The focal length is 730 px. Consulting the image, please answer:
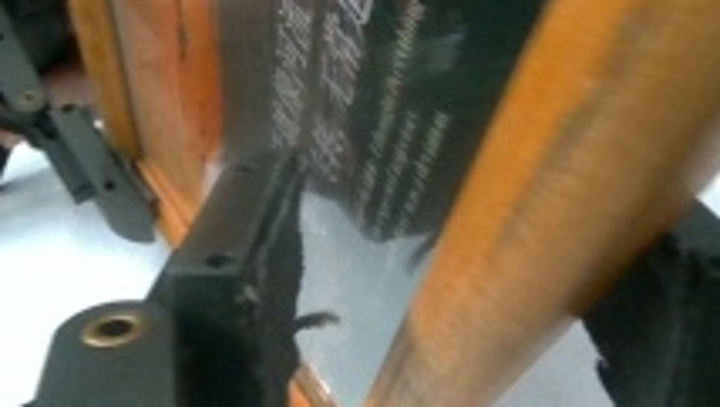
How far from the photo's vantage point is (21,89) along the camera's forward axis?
0.683ft

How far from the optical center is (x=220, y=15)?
138 mm

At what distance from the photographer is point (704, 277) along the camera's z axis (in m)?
0.070

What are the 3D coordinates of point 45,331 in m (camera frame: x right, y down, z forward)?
(-0.117, 0.048, 0.275)

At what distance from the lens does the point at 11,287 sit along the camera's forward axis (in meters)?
0.307

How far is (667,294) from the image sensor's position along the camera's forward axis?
7.4 centimetres

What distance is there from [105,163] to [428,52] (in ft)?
0.466

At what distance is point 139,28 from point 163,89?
0.016 metres

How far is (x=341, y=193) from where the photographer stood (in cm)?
10.1

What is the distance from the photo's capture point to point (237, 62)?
141 millimetres

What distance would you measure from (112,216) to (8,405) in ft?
0.335

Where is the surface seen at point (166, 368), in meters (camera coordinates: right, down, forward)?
(-0.017, 0.014, 0.063)

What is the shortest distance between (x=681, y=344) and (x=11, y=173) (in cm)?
38.9

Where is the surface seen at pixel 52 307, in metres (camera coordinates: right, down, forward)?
(-0.119, 0.040, 0.285)

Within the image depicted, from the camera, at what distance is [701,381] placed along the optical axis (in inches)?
2.85

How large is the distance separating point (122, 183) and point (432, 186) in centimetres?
13.2

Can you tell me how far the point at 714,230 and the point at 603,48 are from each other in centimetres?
2.8

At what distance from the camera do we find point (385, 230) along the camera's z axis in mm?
94
